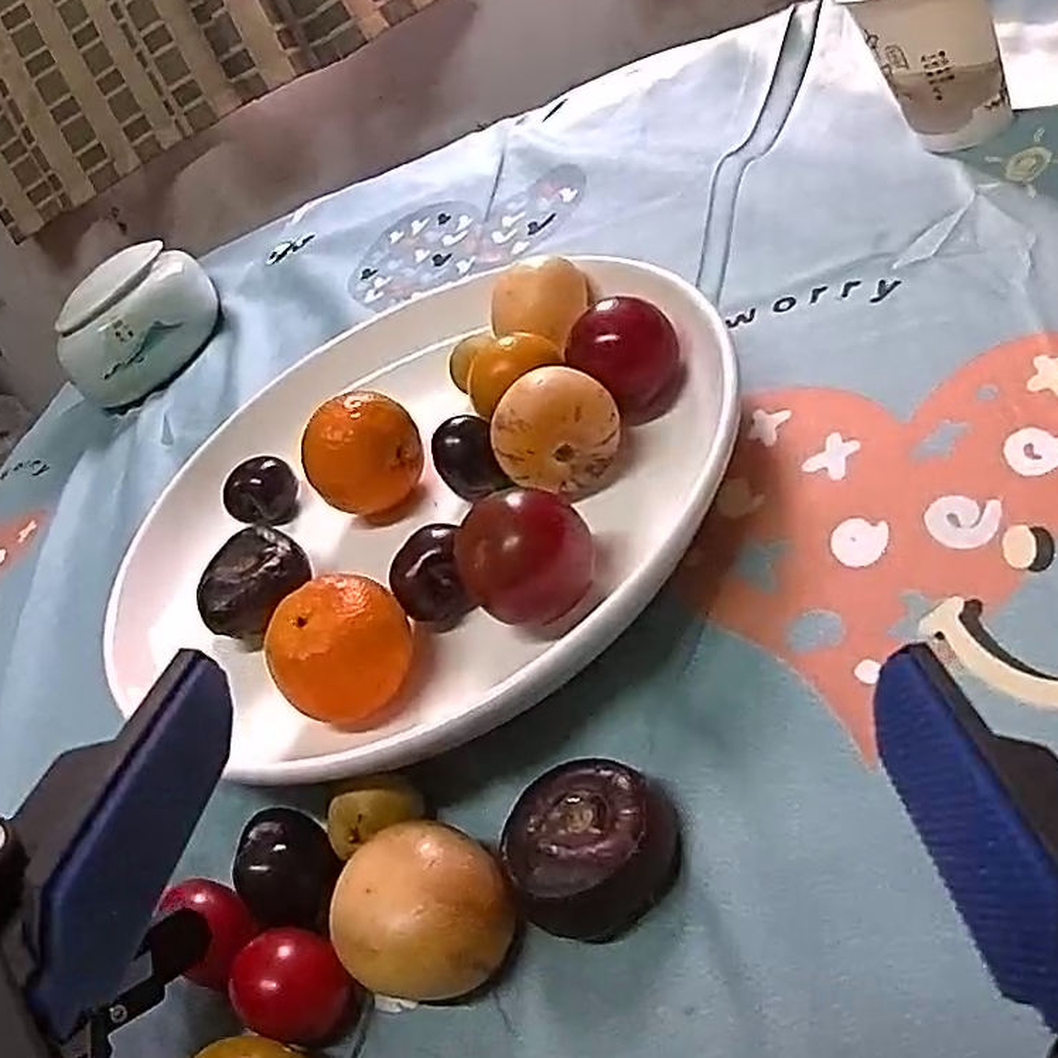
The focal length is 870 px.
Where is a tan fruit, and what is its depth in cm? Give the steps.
Pixel: (557, 425)
Edge pixels: (495, 409), (617, 450)
Size in pixels = sqrt((617 - 495)^2 + (450 - 409)^2) = 129 px
Actual size ≈ 4.1 cm
Distance = focal length * actual size / size in pixels = 870 * 4.1 / 129 = 27.7 cm
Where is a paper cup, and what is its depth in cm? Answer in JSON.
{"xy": [920, 10], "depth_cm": 32.0}
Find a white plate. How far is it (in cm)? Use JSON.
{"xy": [393, 355], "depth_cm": 40.4}
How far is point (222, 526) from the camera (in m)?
0.36
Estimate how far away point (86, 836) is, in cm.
7.0
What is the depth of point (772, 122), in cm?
47.4
